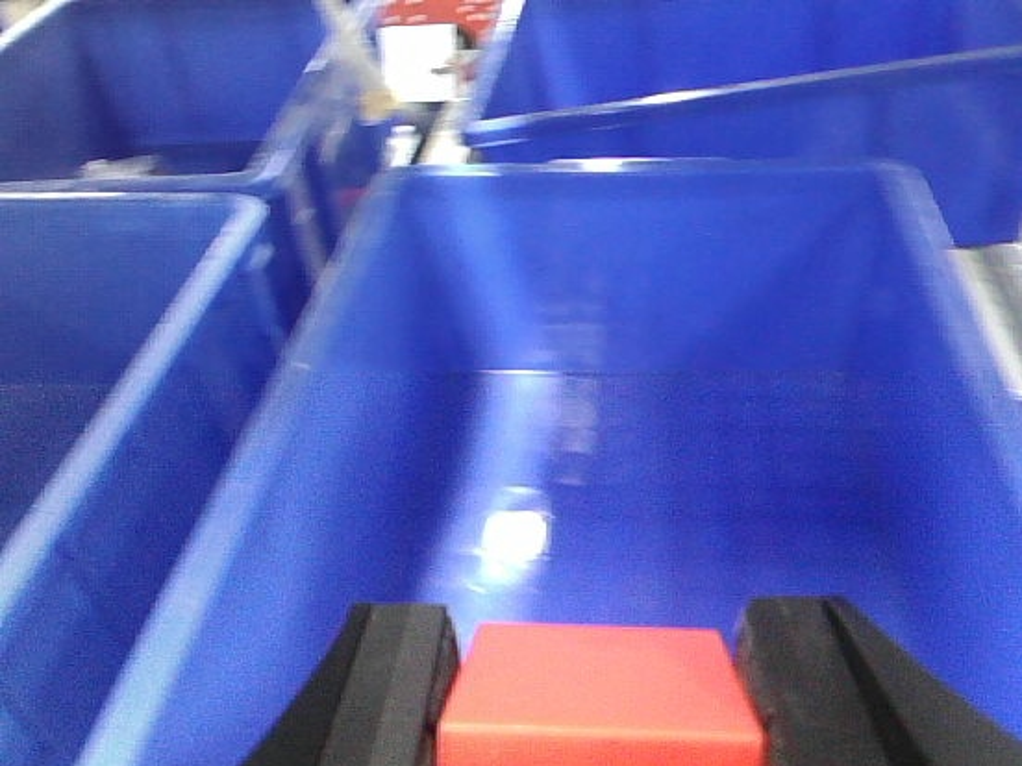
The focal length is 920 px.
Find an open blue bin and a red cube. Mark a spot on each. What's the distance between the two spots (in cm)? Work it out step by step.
Open blue bin: pixel (648, 278), depth ≈ 60.4 cm
Red cube: pixel (602, 759), depth ≈ 9.0 cm
Offset in the image plane ≈ 12.9 cm
Depth offset = 60.4 - 9.0 = 51.4 cm
Distance = √(offset in the image plane² + depth offset²) = √(12.9² + 51.4²) = 53.0 cm
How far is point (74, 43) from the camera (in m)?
1.050
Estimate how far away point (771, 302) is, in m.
0.620
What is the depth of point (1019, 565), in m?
0.366
